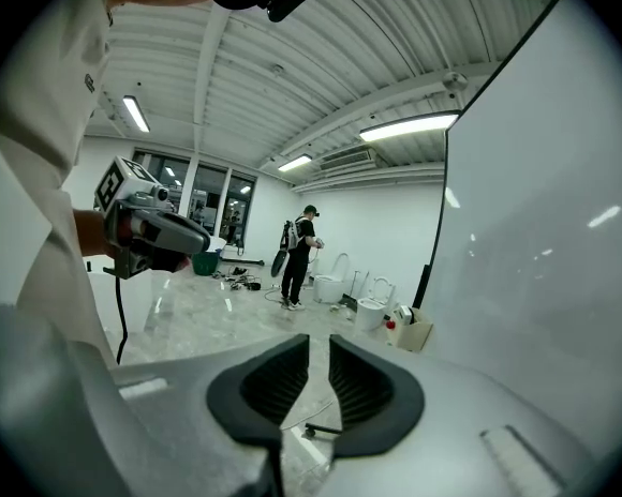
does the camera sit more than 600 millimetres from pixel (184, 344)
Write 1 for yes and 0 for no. 1
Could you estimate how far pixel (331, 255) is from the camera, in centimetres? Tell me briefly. Measured from the camera, pixel (331, 255) is 383.6 centimetres away.
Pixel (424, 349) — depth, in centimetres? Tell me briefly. Pixel (424, 349) appears at a camera distance of 37.8 centimetres.
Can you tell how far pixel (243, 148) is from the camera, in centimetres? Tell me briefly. The estimated depth of pixel (243, 148) from the camera is 336.0 centimetres.
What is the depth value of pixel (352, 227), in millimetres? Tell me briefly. Seen from the camera, pixel (352, 227) lies at a depth of 3488 millimetres.
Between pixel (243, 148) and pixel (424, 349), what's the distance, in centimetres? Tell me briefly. The distance from pixel (243, 148) to pixel (424, 349) is 446.3 centimetres.
